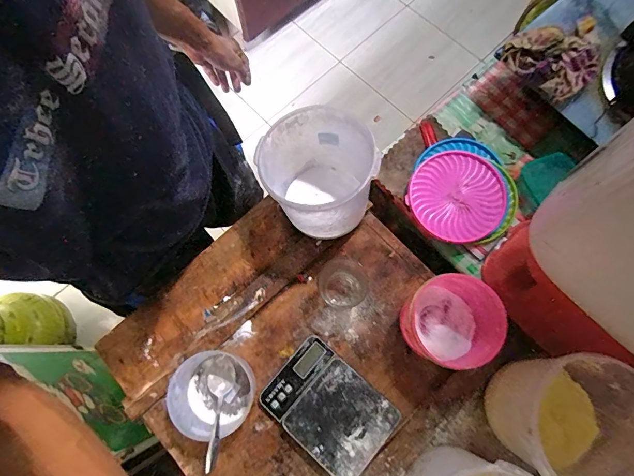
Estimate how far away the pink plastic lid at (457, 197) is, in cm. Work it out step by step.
Edges: (407, 197), (508, 197)
Actual size ≈ 17.0 cm
Size in the image = 508 − 407 = 101 px
Focal length ≈ 370 px
Depth = focal length × actual size / size in the image = 370 × 17.0 / 101 = 62.3 cm
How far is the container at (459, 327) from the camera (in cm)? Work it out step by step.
Edges: (399, 321), (507, 321)
Actual size ≈ 15.8 cm
Size in the image = 507 − 399 = 108 px
Depth = focal length × actual size / size in the image = 370 × 15.8 / 108 = 54.1 cm
